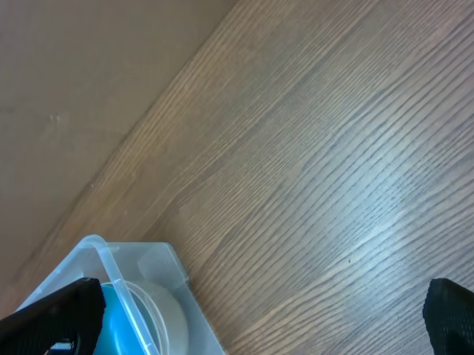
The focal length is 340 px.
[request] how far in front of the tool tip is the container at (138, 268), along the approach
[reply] 31.4 centimeters
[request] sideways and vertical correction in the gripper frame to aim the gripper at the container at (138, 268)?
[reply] left by 17.7 centimeters, down by 25.6 centimeters
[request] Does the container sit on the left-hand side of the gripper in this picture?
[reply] yes
